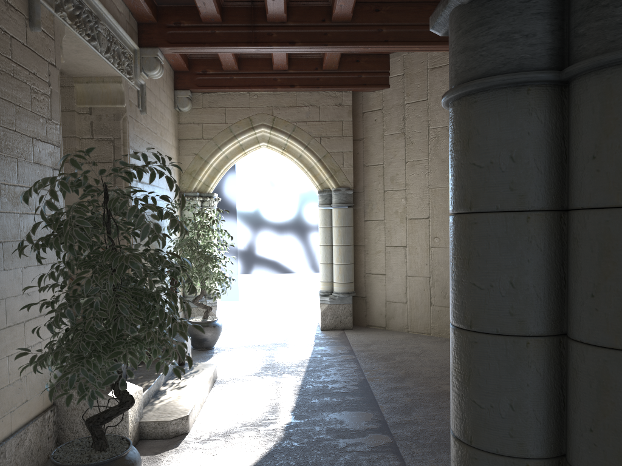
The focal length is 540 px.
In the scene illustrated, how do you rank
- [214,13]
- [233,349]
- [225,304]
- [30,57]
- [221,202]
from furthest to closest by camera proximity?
[225,304]
[221,202]
[233,349]
[214,13]
[30,57]

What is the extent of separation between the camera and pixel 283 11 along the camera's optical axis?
4.67 m

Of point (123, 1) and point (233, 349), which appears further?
point (233, 349)

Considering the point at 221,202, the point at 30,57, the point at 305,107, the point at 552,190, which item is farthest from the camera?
the point at 221,202

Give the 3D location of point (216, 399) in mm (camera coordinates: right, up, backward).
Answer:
(-707, -1061, -4030)

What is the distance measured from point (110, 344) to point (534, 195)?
182 centimetres

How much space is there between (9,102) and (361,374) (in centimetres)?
329

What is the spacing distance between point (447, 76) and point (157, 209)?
465cm

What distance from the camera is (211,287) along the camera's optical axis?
17.9 ft

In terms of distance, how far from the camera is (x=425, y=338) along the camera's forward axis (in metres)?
6.11

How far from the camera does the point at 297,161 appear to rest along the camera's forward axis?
675 centimetres

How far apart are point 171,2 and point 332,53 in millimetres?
1786

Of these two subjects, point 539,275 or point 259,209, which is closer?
point 539,275

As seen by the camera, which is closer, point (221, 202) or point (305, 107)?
point (305, 107)

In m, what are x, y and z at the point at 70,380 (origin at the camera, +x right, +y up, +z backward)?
(-0.91, -0.46, -2.03)

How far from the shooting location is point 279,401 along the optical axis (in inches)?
155

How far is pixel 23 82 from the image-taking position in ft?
9.10

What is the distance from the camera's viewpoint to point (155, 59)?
4.88 metres

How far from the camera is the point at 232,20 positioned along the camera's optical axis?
4892 mm

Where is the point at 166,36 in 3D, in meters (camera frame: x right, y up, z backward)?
(-1.31, 2.01, -4.88)

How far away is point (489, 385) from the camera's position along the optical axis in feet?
3.38

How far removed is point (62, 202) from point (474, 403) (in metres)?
2.88

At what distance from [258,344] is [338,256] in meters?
1.53
